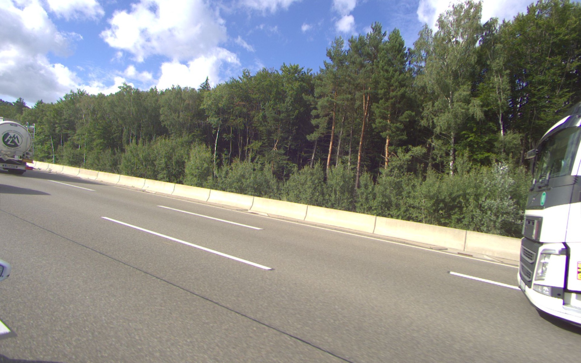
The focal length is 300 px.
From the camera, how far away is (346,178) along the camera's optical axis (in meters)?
31.7

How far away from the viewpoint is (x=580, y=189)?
15.3 feet

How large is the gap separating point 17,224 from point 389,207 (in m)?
28.0

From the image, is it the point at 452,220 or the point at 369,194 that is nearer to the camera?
the point at 452,220

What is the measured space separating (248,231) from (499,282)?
6.75m

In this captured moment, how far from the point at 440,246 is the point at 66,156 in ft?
255

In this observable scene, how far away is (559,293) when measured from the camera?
499cm

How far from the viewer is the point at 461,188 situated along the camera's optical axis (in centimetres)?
2534

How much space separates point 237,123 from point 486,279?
47.7 m

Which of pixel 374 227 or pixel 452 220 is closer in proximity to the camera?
pixel 374 227

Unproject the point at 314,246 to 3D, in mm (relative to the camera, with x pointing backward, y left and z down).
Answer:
(-8419, -631, 1555)

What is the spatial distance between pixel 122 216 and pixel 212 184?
99.6 feet

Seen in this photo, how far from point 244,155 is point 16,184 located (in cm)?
4690

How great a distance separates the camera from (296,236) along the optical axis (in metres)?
9.95

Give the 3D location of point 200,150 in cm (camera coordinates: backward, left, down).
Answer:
(-4772, 1464, -597)

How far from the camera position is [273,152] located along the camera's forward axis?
145 ft

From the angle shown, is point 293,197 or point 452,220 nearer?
point 452,220

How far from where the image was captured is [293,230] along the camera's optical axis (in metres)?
11.2

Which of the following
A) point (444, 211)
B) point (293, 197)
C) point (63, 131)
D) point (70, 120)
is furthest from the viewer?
point (63, 131)

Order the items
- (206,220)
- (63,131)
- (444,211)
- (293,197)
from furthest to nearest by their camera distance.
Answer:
1. (63,131)
2. (293,197)
3. (444,211)
4. (206,220)

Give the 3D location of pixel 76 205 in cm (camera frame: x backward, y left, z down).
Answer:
(-1016, 734, 53)

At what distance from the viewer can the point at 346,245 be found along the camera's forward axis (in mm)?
9499

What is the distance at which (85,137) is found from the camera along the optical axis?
6268 cm
